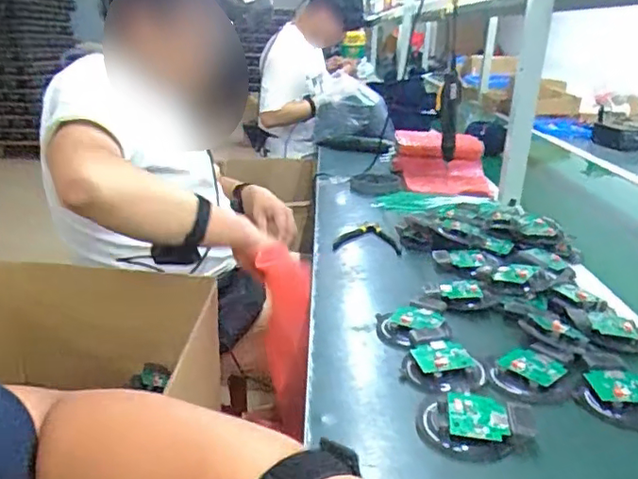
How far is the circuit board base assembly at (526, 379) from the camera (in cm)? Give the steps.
Opposite edges: (493, 363), (570, 391)
Actual size across the line of sight ≈ 9.2 cm
Apparent size = √((570 − 493)² + (391 − 363)²) = 82 px
Focal length ≈ 570 px
Distance from the camera = focal length × actual size / apparent size = 570 × 9.2 / 82 = 64.0 cm
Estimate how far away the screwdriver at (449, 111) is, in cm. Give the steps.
Opposite edges: (451, 73), (444, 160)
Actual size across the line of sight ≈ 19.3 cm
Apparent size = √((451 − 444)² + (160 − 73)²) = 87 px
Distance from the camera = focal length × actual size / apparent size = 570 × 19.3 / 87 = 126.4 cm
